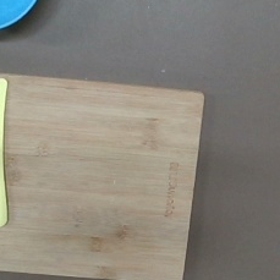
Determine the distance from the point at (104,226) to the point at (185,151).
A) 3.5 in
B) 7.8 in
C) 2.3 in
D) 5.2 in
D
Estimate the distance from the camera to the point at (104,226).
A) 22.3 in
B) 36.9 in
A
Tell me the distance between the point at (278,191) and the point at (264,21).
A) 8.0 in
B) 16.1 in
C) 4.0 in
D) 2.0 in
A
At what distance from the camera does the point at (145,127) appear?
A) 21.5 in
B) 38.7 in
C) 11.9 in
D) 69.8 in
A
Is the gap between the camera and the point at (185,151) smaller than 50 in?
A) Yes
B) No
A
